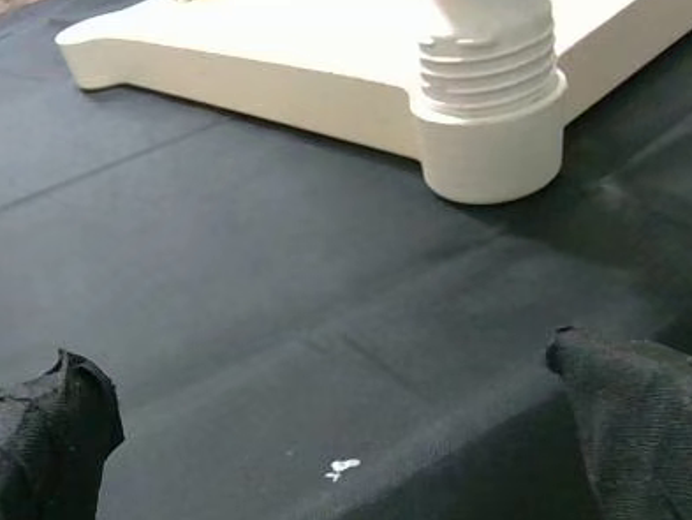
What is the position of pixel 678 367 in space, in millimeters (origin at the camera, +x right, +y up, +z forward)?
(37, -12, 82)

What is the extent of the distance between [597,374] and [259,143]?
28.0 centimetres

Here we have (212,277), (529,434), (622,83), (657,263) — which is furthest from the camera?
(622,83)

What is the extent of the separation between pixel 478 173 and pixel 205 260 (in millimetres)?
105

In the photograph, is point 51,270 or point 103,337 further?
point 51,270

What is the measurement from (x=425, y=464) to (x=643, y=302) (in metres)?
0.077

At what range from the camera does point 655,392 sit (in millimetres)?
82

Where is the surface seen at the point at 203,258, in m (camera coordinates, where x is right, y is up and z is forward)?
(-0.055, 0.000, 0.274)

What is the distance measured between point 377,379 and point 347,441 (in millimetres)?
22

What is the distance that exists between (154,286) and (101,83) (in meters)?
0.282

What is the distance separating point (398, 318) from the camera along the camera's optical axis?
0.218m

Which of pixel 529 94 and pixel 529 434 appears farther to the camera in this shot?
pixel 529 94

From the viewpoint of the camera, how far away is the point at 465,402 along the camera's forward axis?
7.27 inches

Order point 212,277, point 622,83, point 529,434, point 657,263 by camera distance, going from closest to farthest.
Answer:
1. point 529,434
2. point 657,263
3. point 212,277
4. point 622,83

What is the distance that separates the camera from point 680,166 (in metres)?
0.251

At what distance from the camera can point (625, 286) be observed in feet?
0.676

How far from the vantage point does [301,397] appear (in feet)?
0.649

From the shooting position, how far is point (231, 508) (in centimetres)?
17.1

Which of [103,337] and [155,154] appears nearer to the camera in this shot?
[103,337]

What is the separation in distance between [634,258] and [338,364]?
0.300 feet

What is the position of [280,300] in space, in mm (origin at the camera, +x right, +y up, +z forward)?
(-22, -14, 238)

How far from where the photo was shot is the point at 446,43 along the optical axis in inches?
9.66

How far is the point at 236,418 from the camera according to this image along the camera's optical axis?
0.643ft
